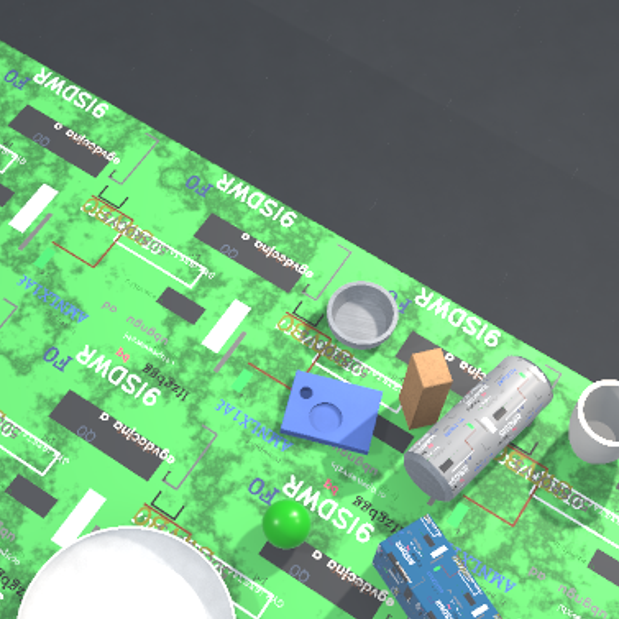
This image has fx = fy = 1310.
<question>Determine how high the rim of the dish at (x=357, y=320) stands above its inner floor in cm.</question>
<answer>around 1.9 centimetres</answer>
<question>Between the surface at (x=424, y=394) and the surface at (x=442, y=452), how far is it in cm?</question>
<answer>around 4.8 centimetres</answer>
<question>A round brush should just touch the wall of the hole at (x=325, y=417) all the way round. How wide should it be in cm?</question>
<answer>around 2.8 centimetres</answer>
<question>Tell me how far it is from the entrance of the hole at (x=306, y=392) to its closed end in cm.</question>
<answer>around 0.9 centimetres</answer>
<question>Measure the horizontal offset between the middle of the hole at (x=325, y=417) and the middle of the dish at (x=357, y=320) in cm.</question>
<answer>around 9.9 centimetres</answer>
